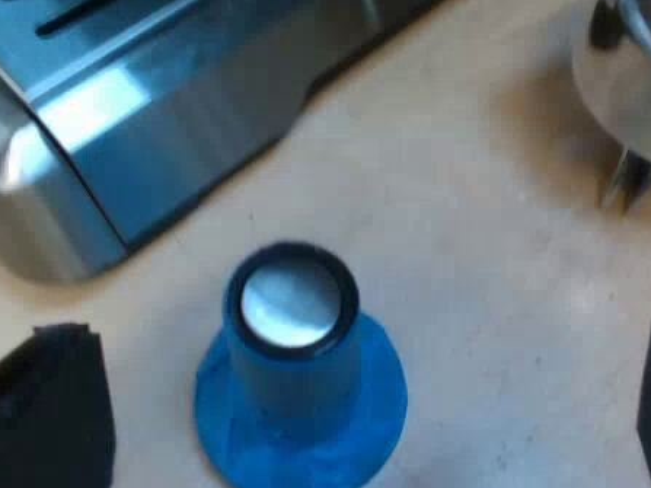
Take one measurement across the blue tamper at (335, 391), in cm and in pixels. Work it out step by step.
Physical size ≈ 4.9 cm
Opposite edges: (211, 346), (404, 416)
Size in the image = √((404 − 211)² + (416 − 346)²) = 205 px
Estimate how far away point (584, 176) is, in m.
0.255
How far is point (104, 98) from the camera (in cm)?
19.9
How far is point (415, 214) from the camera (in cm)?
24.7
